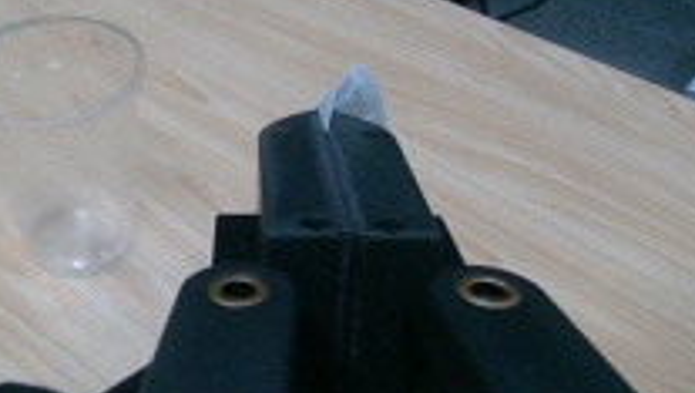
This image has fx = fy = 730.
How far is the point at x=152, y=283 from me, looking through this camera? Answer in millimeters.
about 306 millimetres
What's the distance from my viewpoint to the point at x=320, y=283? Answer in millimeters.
about 84 millimetres
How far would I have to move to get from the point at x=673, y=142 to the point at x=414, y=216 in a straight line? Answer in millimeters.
about 373 millimetres
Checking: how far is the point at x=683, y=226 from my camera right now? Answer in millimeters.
about 373 millimetres
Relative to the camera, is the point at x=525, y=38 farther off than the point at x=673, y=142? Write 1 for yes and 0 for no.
1
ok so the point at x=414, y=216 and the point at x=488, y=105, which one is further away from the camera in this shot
the point at x=488, y=105
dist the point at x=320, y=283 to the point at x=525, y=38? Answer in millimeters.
about 432 millimetres
